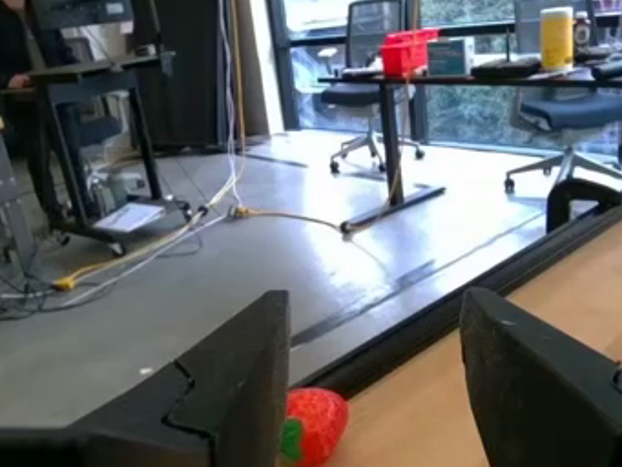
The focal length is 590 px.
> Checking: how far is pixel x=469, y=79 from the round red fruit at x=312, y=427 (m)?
2.07
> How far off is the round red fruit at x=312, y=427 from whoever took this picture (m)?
0.33
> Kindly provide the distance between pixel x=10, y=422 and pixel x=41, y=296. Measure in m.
0.99
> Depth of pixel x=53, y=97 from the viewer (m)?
2.83
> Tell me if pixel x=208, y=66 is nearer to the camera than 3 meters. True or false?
False.
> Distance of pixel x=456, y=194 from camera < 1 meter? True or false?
False.
